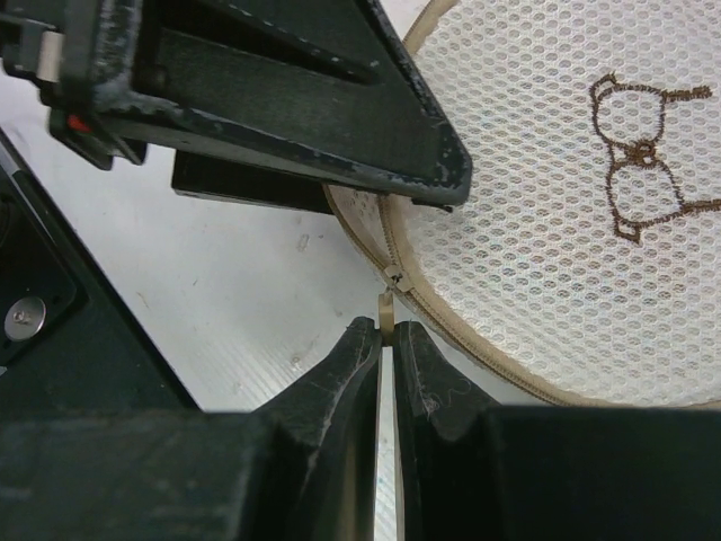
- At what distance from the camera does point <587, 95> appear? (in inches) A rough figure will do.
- Depth: 6 in.
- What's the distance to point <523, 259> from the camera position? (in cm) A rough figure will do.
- Roughly 15 cm from the viewpoint.
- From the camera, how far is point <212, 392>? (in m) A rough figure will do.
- Its depth is about 0.29 m.
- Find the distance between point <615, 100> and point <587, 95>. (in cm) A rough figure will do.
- Best guess: 1 cm.
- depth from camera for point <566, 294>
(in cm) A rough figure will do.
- Around 15 cm.
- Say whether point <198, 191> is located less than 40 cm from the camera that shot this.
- yes
